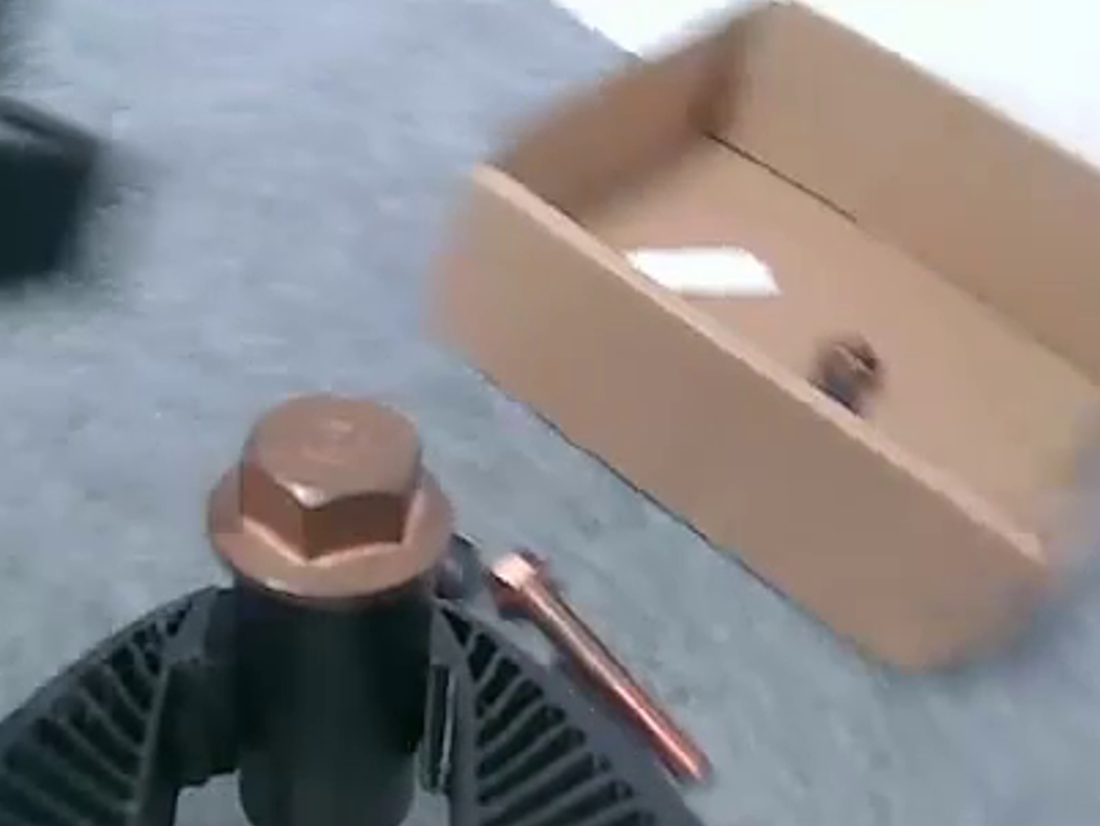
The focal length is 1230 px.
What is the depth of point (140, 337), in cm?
37.5
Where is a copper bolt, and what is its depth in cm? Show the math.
Location: (524, 592)
Edge pixels: (499, 561), (686, 779)
Size in pixels = √((686 − 499)² + (779 − 561)²) = 287 px
True size ≈ 7.3 cm
Distance = focal length × true size / size in pixels = 1230 × 7.3 / 287 = 31.3 cm
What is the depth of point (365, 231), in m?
0.423
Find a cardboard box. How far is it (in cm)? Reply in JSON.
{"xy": [1027, 299], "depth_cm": 45.8}
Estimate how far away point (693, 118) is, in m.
0.488
